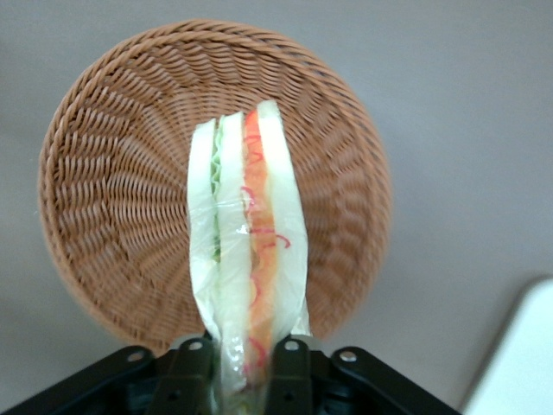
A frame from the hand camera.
The distance between the camera and the basket at column 104, row 200 comes out to 320 mm.
The nearer to the camera, of the point at column 510, row 130 and the sandwich at column 245, row 258, is the sandwich at column 245, row 258.
Looking through the camera, the point at column 251, row 56 is about 261 mm away.
